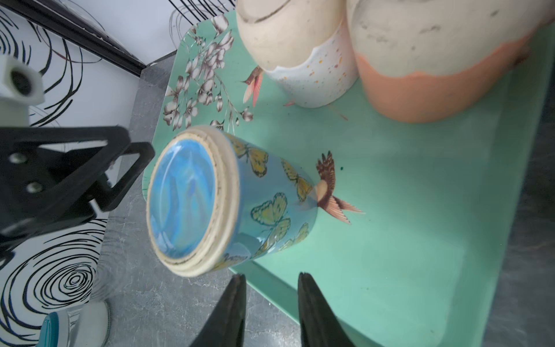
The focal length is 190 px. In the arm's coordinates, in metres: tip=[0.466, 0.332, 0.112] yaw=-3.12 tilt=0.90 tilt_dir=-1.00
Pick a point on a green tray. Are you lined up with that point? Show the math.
Green tray: pixel (403, 270)
Going straight down, the gripper lands at: (330, 260)
Offset right in the picture ≈ 0.053 m
Offset up in the picture ≈ -0.002 m
Picture right, in the arm's axes = (cos(yaw), sin(yaw)) = (cos(-3.12), sin(-3.12)) = (-1.000, -0.022)
Picture up, in the arm's axes = (-sin(yaw), cos(yaw)) = (0.022, -1.000)
Move = offset right * picture right + offset up * picture up = 0.053 * (-1.000, -0.022) + (-0.002) * (0.022, -1.000) = (-0.053, 0.001) m
Target = tip + move = (0.466, 0.332) + (-0.053, 0.001) = (0.413, 0.333) m
Length of the move = sqrt((-0.053)^2 + 0.001^2) = 0.053 m
Lined up (within 0.02 m)? 0.053 >= 0.02, so no
